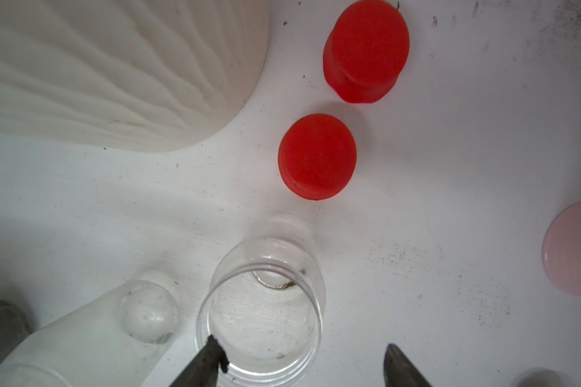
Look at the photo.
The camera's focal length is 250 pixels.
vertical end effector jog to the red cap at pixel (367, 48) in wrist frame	11.4 cm up
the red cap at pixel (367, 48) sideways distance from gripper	5.2 cm right
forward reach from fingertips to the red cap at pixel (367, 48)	17.3 cm
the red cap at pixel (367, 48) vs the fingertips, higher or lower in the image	higher
